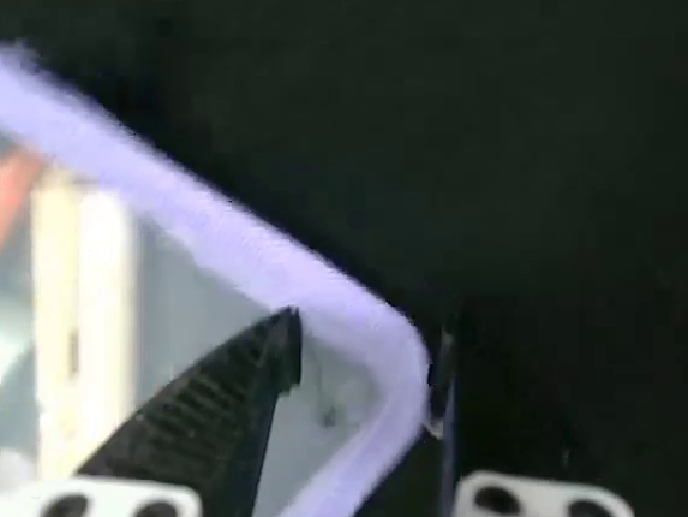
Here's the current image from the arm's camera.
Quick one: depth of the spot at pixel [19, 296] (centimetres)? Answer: around 13.2 centimetres
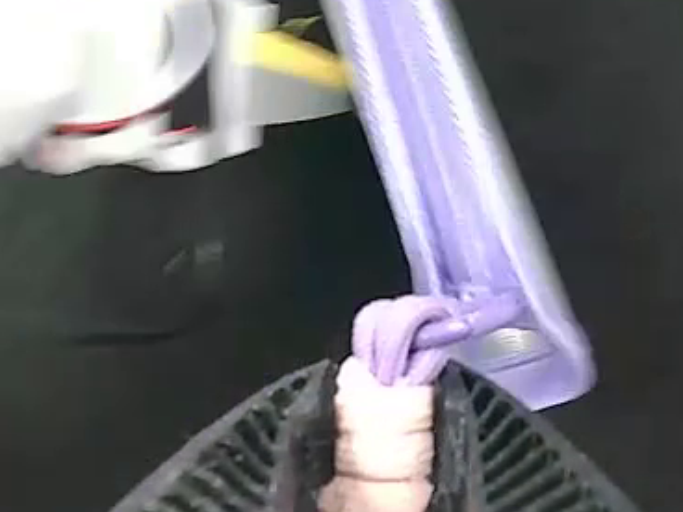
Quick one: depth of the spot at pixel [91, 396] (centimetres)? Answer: around 31.4 centimetres
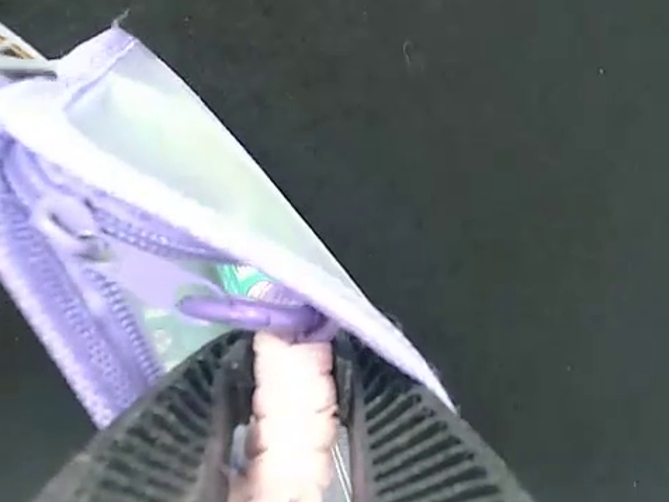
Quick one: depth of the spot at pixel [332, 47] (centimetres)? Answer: around 32.6 centimetres
